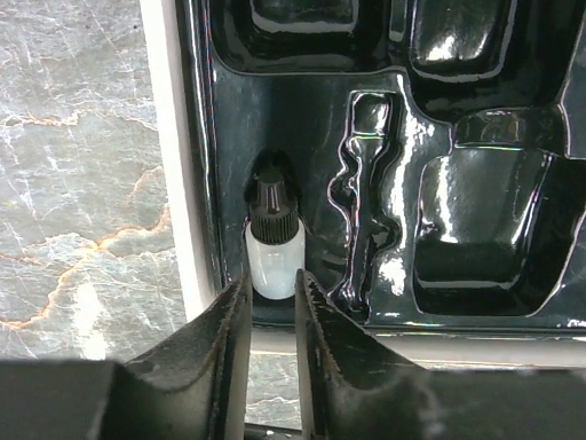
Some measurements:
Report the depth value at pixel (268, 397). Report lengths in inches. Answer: 10.7 inches
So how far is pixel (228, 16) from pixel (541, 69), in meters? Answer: 0.092 meters
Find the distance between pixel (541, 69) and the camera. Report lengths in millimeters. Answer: 132 millimeters
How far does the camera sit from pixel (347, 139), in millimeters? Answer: 140 millimeters
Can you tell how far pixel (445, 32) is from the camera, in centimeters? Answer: 13.6 centimeters
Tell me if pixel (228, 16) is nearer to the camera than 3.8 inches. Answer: no
